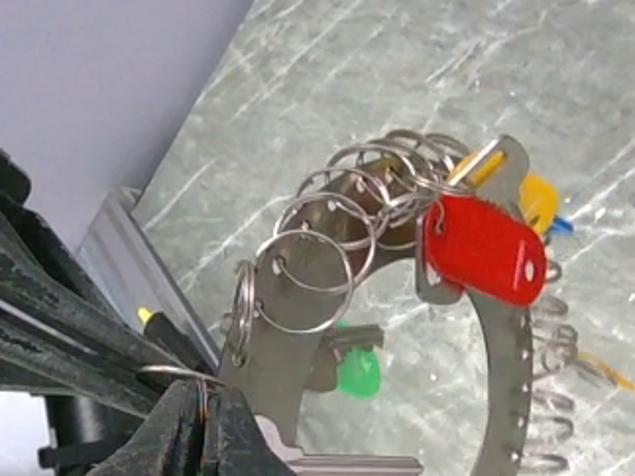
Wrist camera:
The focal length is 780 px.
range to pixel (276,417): 6.8 in
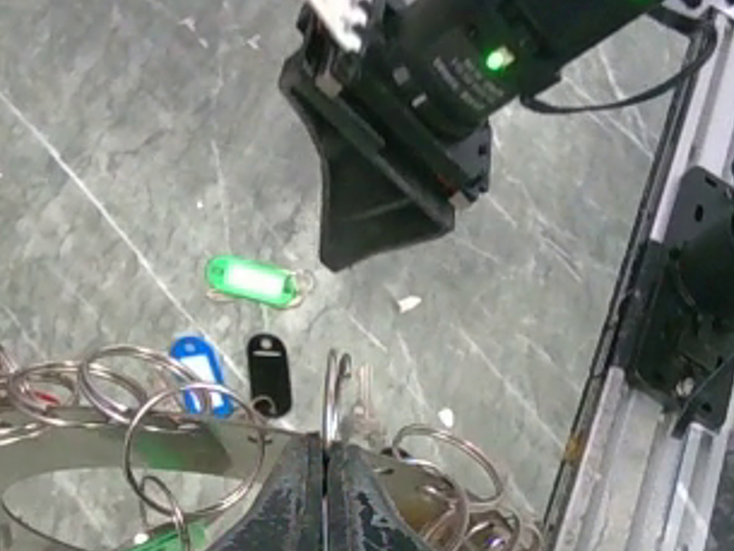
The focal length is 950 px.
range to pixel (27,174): 19.5 in
